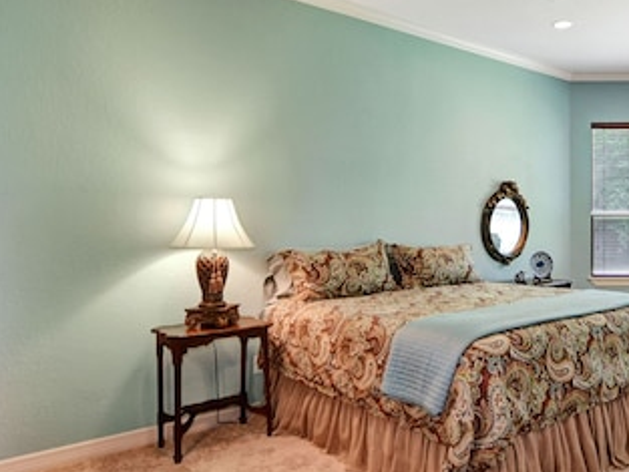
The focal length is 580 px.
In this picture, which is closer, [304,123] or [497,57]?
[304,123]

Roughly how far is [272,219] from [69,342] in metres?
1.32

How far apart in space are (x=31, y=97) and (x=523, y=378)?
9.14 feet

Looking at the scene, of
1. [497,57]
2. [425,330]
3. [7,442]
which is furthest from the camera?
[497,57]

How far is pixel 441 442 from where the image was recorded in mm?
2481

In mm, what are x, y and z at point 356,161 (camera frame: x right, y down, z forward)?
(338, -562, 4384)

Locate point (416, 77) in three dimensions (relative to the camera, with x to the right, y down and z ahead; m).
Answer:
(0.86, -1.31, 4.69)

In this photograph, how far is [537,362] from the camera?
256cm

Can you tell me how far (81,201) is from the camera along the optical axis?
135 inches

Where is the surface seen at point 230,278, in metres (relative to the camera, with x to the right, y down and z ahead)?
(-0.48, 0.25, 3.86)

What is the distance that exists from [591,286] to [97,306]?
4.62 metres

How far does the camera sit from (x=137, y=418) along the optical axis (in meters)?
3.62

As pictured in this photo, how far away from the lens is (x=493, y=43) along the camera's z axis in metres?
4.95

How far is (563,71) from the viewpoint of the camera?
225 inches

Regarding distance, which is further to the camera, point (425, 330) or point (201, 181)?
point (201, 181)

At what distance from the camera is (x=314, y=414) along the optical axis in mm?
3454

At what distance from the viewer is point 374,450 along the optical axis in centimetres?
292

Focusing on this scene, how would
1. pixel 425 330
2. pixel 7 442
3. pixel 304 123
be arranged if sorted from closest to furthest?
pixel 425 330 < pixel 7 442 < pixel 304 123

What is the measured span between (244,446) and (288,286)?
972 mm

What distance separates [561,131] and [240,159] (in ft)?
12.0

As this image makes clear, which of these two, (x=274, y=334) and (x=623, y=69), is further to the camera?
(x=623, y=69)

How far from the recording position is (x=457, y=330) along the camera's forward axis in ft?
8.52

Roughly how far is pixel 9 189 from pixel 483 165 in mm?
3588
